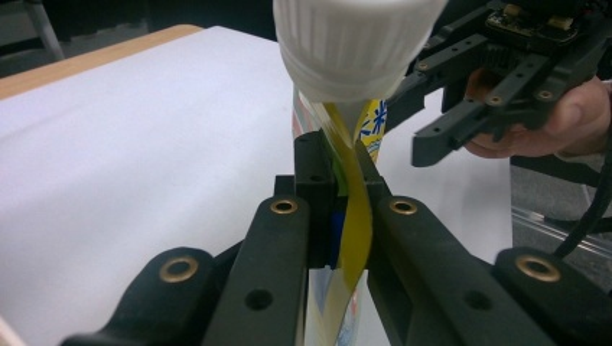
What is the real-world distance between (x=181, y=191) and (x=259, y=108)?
0.503 ft

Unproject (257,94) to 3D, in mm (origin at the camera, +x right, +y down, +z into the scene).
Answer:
(-62, -100, 399)

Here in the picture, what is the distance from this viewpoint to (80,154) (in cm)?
27.8

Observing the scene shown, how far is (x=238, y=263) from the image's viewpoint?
6.0 cm

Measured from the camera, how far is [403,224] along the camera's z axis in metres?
0.07

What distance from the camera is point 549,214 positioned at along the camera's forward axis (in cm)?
130.0

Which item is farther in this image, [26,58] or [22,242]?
[26,58]

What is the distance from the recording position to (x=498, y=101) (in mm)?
160

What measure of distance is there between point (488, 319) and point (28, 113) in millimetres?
422

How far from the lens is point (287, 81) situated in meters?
0.44

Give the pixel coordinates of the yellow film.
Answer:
(354, 229)

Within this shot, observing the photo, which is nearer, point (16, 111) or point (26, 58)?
point (16, 111)

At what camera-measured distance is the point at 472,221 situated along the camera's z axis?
0.889 feet

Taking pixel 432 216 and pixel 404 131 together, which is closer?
pixel 432 216

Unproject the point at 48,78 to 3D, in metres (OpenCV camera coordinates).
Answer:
(-0.332, -0.122, 0.401)

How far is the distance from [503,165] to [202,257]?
1.191ft

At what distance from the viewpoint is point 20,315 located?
174 millimetres

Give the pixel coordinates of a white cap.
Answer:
(352,42)

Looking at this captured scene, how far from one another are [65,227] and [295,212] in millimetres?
224
